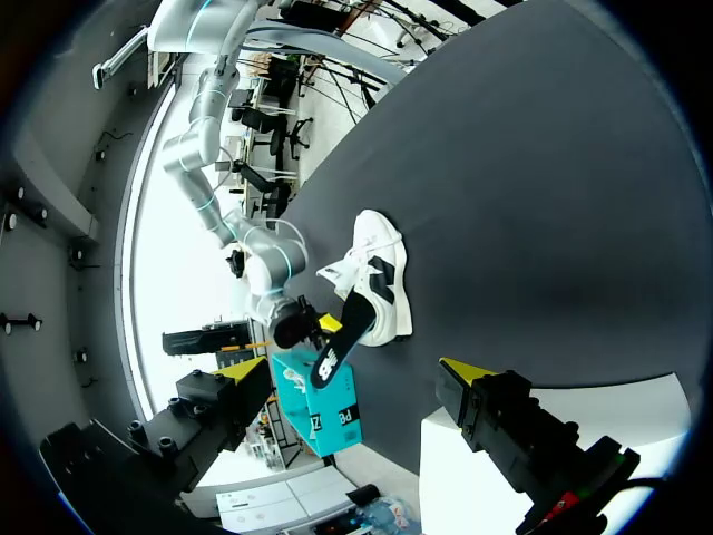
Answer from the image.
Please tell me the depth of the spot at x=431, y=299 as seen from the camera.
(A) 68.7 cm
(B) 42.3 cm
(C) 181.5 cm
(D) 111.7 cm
(B) 42.3 cm
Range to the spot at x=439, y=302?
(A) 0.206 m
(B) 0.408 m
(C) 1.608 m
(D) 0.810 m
(B) 0.408 m
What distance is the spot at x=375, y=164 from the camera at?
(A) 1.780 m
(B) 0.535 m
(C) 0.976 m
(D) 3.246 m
(B) 0.535 m
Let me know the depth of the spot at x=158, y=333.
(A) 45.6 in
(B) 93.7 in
(B) 93.7 in
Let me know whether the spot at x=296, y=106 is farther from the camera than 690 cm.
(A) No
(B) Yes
(A) No
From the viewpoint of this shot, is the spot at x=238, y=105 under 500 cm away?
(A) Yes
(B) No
(A) Yes
